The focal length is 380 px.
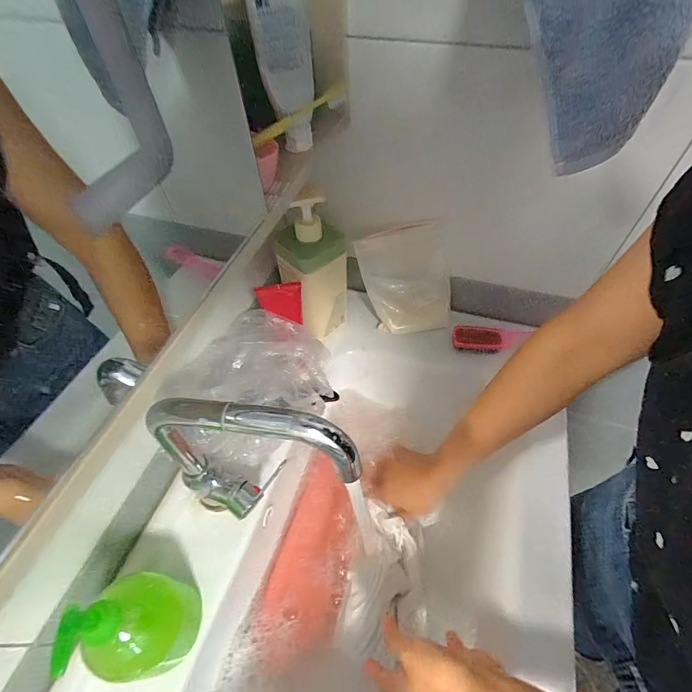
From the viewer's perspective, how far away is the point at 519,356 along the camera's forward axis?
39.8cm

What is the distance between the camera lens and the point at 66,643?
27.0 cm

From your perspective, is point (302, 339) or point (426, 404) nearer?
point (302, 339)

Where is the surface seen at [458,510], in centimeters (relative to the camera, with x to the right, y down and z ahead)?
(15.8, 23.1, 53.3)

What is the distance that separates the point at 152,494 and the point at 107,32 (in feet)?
1.78

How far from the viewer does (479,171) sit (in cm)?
46.8

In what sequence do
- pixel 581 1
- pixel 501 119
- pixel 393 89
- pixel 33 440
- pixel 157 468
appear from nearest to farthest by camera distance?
pixel 581 1 → pixel 393 89 → pixel 501 119 → pixel 157 468 → pixel 33 440

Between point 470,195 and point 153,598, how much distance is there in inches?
22.29

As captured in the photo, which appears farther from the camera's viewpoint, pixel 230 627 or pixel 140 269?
pixel 140 269

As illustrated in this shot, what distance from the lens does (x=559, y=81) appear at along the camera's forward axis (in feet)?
1.00

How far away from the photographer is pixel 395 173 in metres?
0.46

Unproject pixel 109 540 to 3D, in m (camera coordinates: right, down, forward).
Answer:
(-0.252, 0.207, 0.404)

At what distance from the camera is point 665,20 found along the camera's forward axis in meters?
0.26

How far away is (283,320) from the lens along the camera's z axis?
0.50 metres

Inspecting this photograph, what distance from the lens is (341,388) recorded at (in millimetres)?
620

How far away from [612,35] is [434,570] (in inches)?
22.46

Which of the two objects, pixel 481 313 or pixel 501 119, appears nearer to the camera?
pixel 501 119

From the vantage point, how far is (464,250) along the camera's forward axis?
55.6cm

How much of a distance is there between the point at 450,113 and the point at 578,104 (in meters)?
0.13

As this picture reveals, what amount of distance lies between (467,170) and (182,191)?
19.22 inches

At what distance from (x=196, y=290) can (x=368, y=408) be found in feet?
1.38

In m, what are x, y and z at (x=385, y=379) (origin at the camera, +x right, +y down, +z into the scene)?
(0.065, 0.056, 0.625)

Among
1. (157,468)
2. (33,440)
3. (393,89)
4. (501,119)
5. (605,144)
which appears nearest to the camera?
(605,144)
